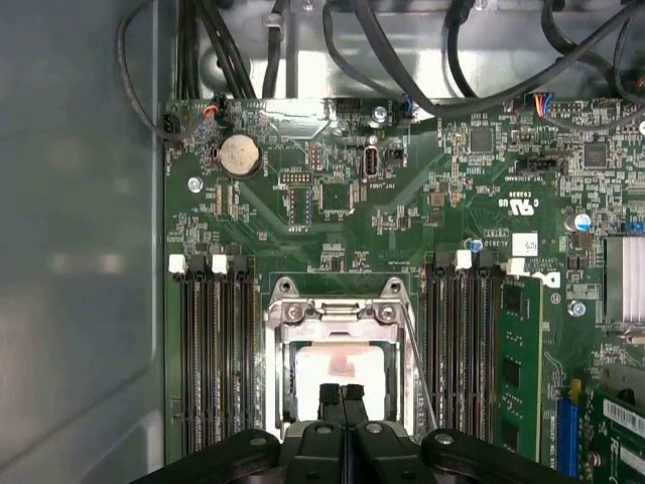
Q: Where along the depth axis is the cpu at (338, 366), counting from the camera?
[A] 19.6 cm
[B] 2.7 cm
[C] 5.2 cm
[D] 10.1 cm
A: [A]
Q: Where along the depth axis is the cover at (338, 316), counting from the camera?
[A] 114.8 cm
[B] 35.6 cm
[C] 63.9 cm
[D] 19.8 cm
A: [D]
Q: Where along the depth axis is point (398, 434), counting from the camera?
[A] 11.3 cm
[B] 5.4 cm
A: [A]
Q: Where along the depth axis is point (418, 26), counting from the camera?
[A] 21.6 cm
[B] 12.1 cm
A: [A]
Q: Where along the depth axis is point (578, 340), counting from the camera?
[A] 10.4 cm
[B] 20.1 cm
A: [B]
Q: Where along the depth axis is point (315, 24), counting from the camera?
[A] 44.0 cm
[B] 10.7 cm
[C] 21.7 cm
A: [C]
